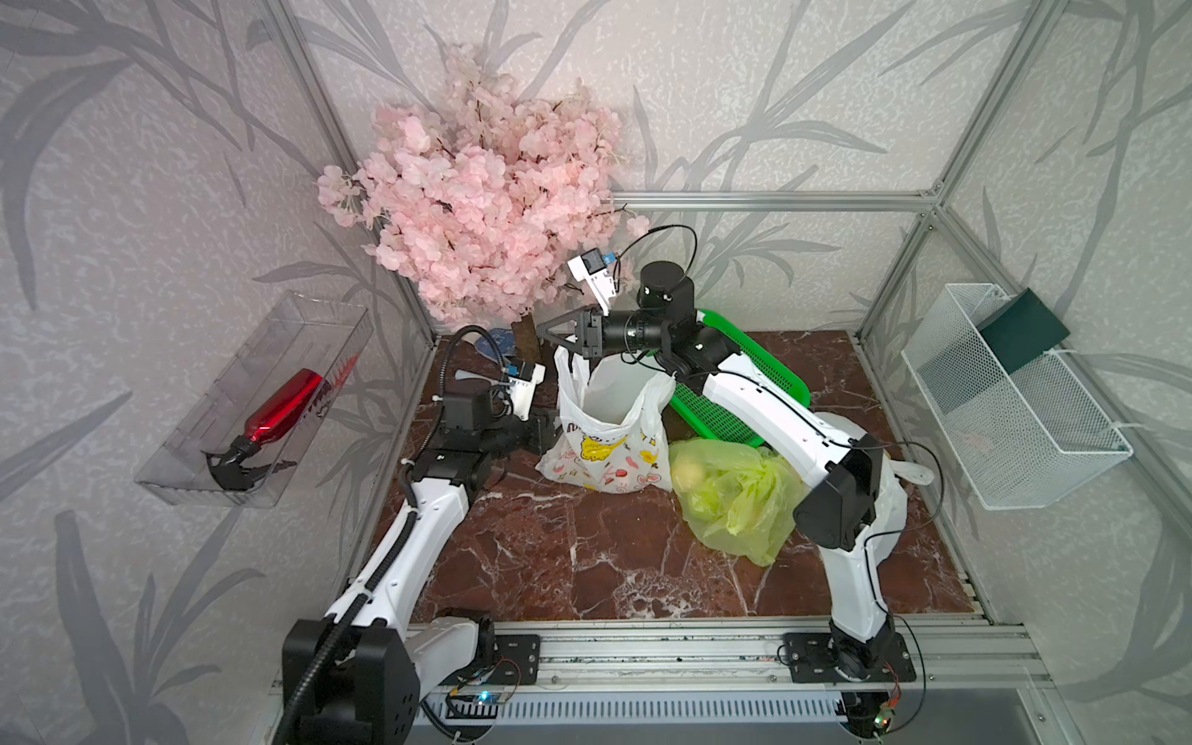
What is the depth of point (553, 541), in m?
0.88
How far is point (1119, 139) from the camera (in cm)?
63.4
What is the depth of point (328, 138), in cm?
83.9
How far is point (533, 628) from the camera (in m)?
0.79
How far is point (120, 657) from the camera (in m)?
0.52
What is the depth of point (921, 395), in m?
0.85
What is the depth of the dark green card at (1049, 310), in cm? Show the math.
Edge pixels: (1028, 287), (1070, 333)
Real size ~ 9.5 cm
Size in pixels = sqrt((1070 - 1028)**2 + (333 - 287)**2) = 62 px
Focal length ~ 460 px
Distance = focal length * real size / size in pixels = 460 * 9.5 / 62 = 70.5 cm
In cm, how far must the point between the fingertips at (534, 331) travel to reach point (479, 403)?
12.7
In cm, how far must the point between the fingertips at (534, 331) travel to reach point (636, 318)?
15.1
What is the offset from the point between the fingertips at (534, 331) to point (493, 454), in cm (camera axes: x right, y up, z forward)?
-6.1, -17.9, 0.6
